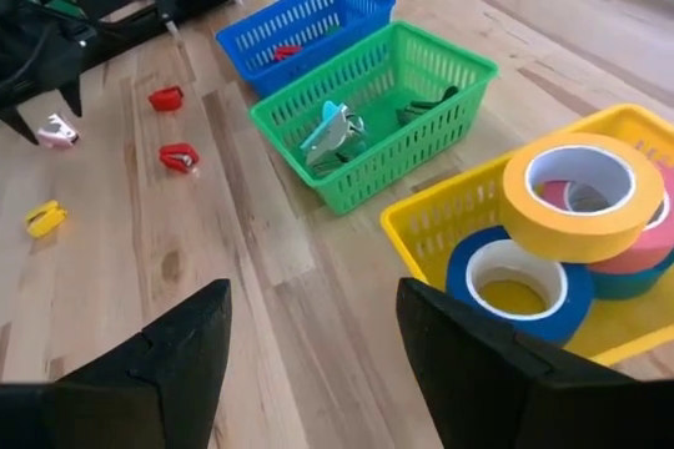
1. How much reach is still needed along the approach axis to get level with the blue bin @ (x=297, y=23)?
15.6 inches
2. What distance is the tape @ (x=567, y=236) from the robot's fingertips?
5.1 inches
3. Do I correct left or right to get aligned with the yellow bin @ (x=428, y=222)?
right
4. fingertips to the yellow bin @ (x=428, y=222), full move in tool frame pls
right: 3.0 inches, down: 1.1 inches, forward: 5.2 inches
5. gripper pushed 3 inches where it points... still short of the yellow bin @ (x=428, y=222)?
yes
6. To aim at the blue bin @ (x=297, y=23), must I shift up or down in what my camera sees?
up
